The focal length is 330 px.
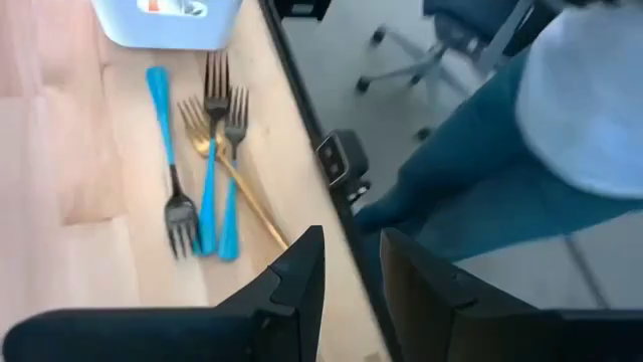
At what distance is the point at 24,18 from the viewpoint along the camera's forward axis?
0.302 meters

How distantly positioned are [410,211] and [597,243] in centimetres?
138.9

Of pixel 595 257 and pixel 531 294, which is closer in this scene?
pixel 531 294

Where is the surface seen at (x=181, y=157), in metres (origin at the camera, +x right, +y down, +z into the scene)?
(-0.135, -0.026, 0.306)

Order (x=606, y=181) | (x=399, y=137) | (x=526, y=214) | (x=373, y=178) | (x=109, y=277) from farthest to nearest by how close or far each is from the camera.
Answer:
(x=399, y=137)
(x=373, y=178)
(x=526, y=214)
(x=606, y=181)
(x=109, y=277)

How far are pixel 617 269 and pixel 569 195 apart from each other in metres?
1.659

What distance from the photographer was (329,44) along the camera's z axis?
163.5 centimetres

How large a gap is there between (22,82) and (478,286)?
0.379 m

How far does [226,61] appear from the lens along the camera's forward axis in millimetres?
341

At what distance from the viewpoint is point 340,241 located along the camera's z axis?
13.07 inches

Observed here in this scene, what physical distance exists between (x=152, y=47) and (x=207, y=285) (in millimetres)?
246

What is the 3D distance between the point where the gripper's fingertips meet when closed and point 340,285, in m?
0.219

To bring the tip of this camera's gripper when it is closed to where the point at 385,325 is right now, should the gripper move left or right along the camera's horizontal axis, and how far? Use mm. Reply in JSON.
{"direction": "right", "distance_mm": 49}

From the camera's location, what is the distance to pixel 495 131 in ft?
2.246

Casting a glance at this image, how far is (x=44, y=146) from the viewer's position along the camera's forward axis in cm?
26.8

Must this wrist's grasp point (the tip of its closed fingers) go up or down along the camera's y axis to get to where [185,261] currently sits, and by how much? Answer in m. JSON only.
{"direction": "down", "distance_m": 0.046}

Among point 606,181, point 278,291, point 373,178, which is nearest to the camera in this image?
point 278,291

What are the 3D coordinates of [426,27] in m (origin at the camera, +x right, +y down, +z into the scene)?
(0.632, -0.969, 1.996)

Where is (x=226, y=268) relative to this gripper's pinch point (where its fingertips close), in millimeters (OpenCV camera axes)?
(-95, 54, 173)

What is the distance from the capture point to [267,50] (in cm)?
39.3

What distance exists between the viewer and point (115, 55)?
0.320 m

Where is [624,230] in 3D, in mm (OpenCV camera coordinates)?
(1746, 268, 1872)

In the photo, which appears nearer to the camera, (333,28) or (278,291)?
(278,291)

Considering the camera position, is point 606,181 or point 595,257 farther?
point 595,257

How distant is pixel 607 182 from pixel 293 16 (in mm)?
644

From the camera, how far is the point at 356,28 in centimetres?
175.7

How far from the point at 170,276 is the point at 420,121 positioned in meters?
1.584
